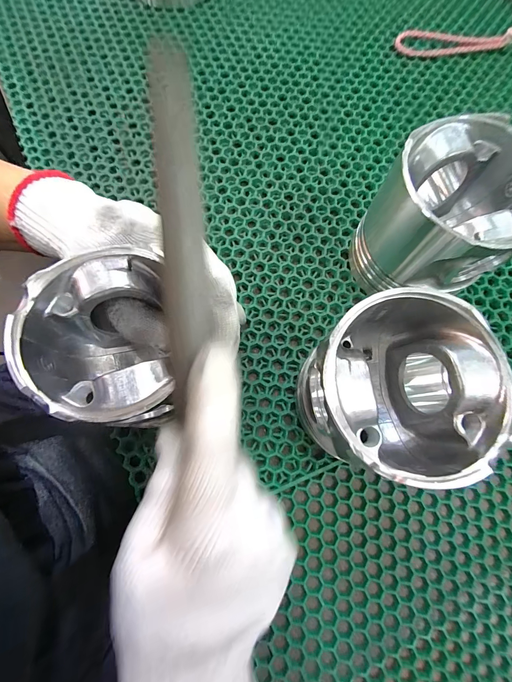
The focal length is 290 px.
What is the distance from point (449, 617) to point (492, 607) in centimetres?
3.1

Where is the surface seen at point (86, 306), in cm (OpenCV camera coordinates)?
(-9.2, -1.8, 15.9)

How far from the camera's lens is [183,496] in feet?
0.371

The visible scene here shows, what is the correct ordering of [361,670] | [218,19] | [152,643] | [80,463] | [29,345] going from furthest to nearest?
[218,19] > [80,463] > [361,670] > [29,345] > [152,643]

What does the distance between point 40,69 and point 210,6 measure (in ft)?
0.625

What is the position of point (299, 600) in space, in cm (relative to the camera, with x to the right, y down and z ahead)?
(2.9, 17.5, 18.6)

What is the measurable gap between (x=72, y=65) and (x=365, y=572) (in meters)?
0.522

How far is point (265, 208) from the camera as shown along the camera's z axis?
10.61 inches

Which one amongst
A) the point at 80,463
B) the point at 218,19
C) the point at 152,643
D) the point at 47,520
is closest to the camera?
the point at 152,643

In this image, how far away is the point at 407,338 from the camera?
0.185 meters

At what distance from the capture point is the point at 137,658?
0.105 meters

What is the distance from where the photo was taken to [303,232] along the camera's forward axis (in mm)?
263

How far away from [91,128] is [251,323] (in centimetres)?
24.7

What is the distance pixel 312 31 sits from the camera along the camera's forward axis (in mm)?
510

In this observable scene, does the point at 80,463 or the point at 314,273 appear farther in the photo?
the point at 80,463

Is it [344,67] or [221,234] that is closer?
[221,234]

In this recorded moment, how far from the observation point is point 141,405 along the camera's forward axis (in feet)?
0.445

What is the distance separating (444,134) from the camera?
19.0cm

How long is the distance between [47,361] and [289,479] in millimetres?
171

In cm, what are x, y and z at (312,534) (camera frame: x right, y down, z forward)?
(4.0, 13.6, 19.8)

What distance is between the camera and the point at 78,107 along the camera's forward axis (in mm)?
299

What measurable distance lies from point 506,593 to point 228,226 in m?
0.341

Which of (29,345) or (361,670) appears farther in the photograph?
(361,670)
